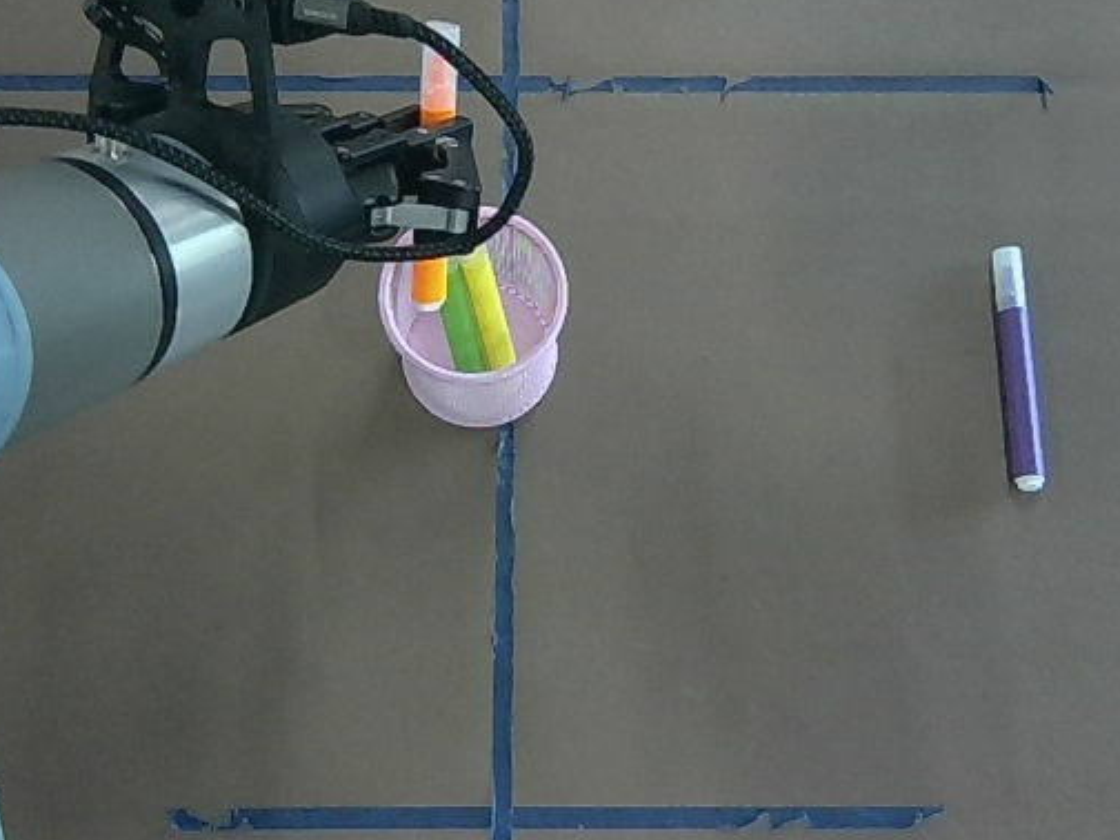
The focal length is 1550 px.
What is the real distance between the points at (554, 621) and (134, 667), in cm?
21.3
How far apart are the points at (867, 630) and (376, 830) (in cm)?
26.4
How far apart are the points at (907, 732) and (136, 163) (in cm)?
50.1
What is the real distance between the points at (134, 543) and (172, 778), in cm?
11.9
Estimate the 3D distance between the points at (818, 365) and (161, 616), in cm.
36.9
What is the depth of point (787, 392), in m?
0.832
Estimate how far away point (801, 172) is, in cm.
88.4
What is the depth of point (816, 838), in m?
0.758
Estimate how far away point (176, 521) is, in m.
0.808
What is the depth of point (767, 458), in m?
0.823
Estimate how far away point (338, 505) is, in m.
0.813
